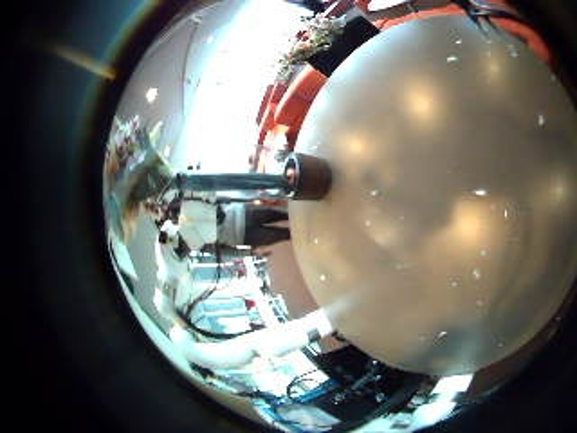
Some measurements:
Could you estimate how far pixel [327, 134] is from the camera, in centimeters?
36.1 cm
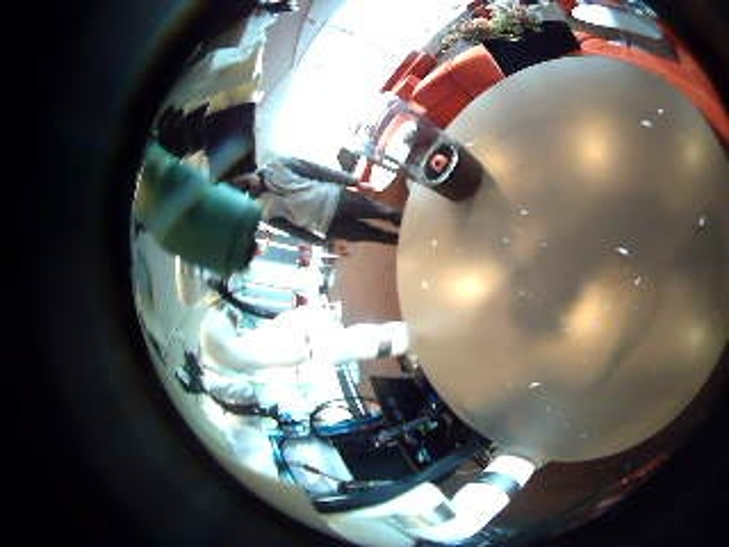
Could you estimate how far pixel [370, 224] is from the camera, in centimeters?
132.3 cm
